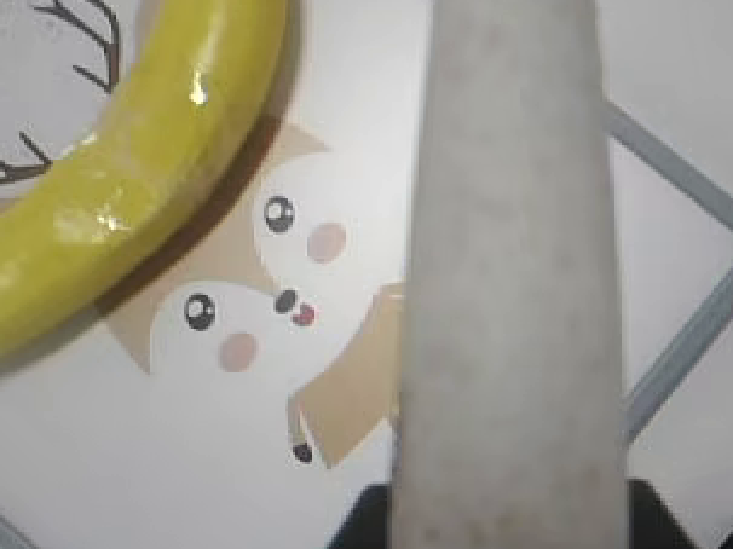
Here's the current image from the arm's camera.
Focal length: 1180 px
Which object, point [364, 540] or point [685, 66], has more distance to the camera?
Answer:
Point [685, 66].
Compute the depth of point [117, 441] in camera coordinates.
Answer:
0.379 m.
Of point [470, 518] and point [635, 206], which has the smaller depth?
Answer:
Point [470, 518].
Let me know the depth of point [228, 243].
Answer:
0.375 m.
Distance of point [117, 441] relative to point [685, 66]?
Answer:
0.209 m.
